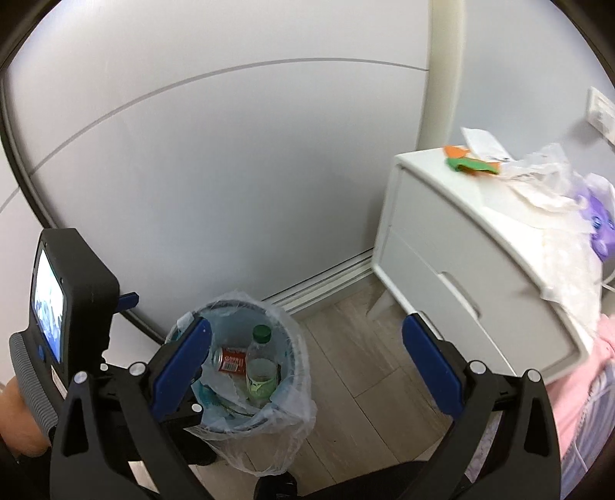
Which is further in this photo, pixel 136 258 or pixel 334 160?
pixel 334 160

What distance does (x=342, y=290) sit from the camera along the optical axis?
2.576ft

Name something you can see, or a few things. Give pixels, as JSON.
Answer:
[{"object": "nightstand", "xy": [442, 246]}]

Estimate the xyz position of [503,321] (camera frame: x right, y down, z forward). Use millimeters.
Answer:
(281, 90, 236)

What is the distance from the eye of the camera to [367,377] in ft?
2.08

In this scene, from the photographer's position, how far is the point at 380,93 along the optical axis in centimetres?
39.1

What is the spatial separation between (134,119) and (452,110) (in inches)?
26.94

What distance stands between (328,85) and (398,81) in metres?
0.19

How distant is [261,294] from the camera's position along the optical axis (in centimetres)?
69.4

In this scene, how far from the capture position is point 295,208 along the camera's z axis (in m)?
0.52

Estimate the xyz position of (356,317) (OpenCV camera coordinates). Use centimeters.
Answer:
(17.4, 20.1, 75.5)

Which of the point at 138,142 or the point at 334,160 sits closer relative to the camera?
the point at 138,142

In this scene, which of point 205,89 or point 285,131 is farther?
point 285,131

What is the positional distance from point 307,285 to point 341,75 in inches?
23.69

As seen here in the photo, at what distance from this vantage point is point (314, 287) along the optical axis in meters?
0.76

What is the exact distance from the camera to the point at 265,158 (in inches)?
15.44

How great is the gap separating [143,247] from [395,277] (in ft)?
1.69

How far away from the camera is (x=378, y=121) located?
0.45 m
